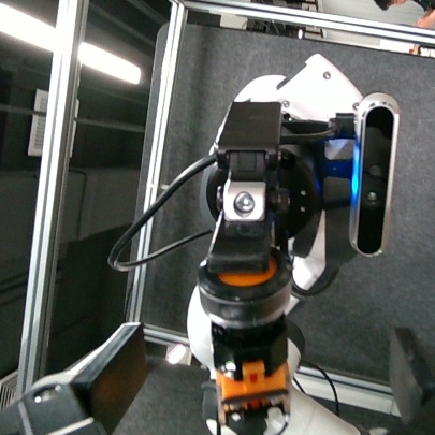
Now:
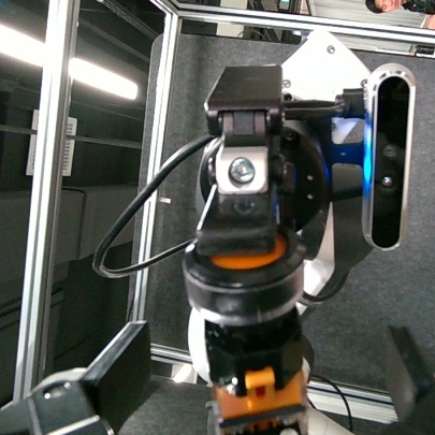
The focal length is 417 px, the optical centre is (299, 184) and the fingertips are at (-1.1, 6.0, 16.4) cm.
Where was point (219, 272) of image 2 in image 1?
[225, 287]
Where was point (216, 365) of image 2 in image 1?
[219, 357]
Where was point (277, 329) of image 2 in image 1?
[268, 331]
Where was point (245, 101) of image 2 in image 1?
[248, 143]
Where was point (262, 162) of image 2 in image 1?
[261, 196]
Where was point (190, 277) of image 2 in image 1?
[202, 290]
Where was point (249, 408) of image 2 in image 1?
[245, 391]
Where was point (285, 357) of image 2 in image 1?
[273, 352]
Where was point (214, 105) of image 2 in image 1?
[223, 145]
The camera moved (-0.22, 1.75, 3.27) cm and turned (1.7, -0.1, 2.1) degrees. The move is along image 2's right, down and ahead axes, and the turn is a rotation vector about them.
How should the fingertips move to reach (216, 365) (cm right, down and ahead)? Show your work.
In image 1: (219, 357)
Lens distortion: small
Without the rotation = (219, 357) rotated by (-1.7, 0.1, -2.1) degrees = (225, 374)
Shift in x = 225 − 216 = 9 px, too small to triangulate
Depth ≈ 20.6 cm
Right of the camera = (x − centre x) × depth / focal length = (216 − 299) × 20.6 / 417 = -4.1 cm
Down from the camera = (y − centre y) × depth / focal length = (365 − 184) × 20.6 / 417 = 8.9 cm
Offset = (right, down, depth) − fingertips = (-4.1, 8.9, 20.6) − (-1.1, 6.0, 16.4) = (-3.0, 2.9, 4.2) cm
Would closing now pinch that exact spot? no
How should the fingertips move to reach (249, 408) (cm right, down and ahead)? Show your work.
In image 1: (245, 391)
Lens distortion: small
Without the rotation = (245, 391) rotated by (-1.7, 0.1, -2.1) degrees = (253, 408)
Shift in x = 253 − 249 = 4 px, too small to triangulate
Depth ≈ 20.9 cm
Right of the camera = (x − centre x) × depth / focal length = (249 − 299) × 20.9 / 417 = -2.5 cm
Down from the camera = (y − centre y) × depth / focal length = (408 − 184) × 20.9 / 417 = 11.2 cm
Offset = (right, down, depth) − fingertips = (-2.5, 11.2, 20.9) − (-1.1, 6.0, 16.4) = (-1.4, 5.2, 4.5) cm
Would closing now pinch that exact spot? no
